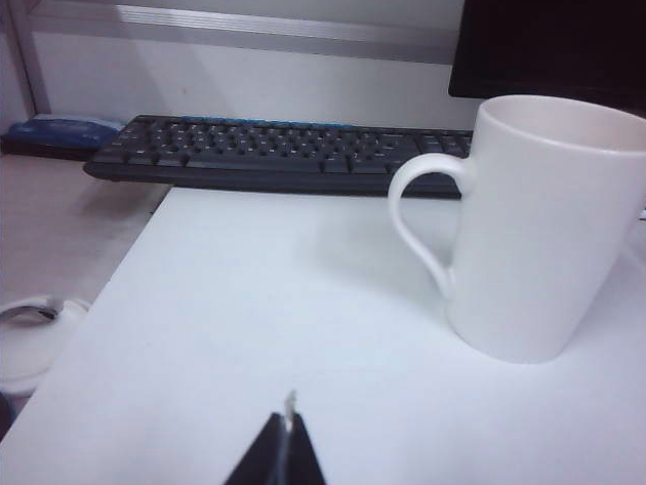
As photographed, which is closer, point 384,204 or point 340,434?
point 340,434

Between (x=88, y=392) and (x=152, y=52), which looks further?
(x=152, y=52)

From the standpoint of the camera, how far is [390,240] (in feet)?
1.140

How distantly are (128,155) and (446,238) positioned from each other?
0.873 feet

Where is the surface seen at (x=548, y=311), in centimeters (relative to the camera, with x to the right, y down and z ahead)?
(11.1, 3.4, 22.9)

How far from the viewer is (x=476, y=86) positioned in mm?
398

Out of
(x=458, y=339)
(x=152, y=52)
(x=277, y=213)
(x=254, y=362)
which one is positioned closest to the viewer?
(x=254, y=362)

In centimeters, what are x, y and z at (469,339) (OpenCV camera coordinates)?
(8.2, 5.4, 25.8)

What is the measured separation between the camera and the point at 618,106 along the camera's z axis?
1.307ft

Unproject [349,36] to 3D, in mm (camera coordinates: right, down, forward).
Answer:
(32, -248, 561)

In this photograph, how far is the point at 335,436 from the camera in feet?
0.674

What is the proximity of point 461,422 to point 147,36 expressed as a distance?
553 mm

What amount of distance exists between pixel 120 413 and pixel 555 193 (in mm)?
211

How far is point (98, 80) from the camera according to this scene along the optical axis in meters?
0.590

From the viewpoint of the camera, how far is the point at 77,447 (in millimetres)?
194

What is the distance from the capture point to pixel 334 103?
1.965ft

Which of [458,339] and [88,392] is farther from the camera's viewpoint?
[458,339]

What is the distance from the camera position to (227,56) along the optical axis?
57.4 centimetres

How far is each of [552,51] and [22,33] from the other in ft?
1.906

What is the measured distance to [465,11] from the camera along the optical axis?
371 mm

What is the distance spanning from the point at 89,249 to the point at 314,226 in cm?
18.5

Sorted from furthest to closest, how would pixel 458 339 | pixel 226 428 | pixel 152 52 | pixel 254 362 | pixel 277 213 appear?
pixel 152 52, pixel 277 213, pixel 458 339, pixel 254 362, pixel 226 428

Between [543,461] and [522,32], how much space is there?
32.0 centimetres
